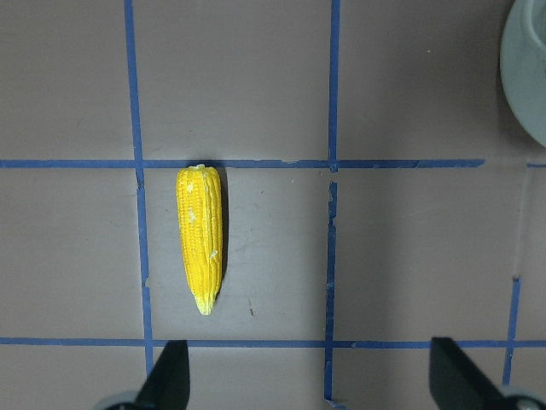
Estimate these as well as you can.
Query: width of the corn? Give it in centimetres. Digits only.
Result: 4.1
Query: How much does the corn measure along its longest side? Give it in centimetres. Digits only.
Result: 16.1
